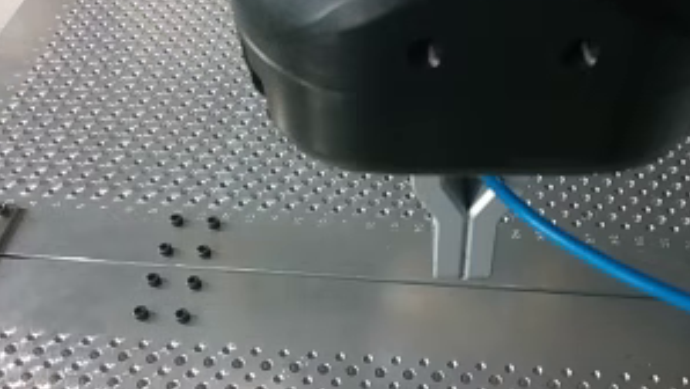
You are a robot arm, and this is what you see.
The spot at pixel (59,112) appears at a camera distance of 27.2 inches.
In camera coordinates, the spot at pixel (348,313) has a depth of 20.5 inches.
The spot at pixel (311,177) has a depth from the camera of 24.4 inches.
